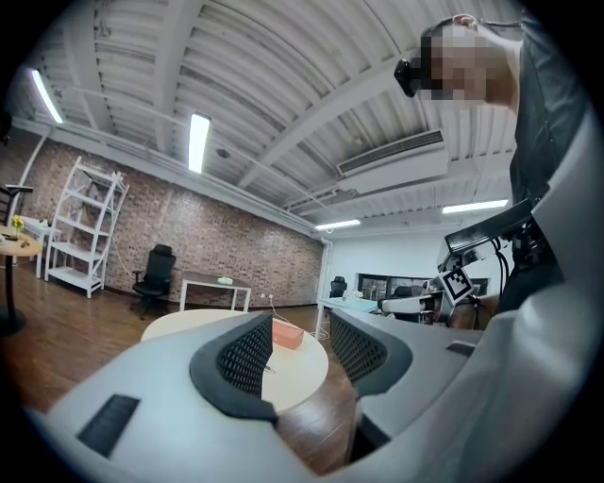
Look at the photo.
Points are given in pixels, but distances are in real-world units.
direct distance the point at x=336, y=266–the point at x=234, y=224: 339 cm
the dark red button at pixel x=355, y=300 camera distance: not visible
farther from viewpoint the point at x=195, y=202 vs the point at x=375, y=205: the point at x=375, y=205
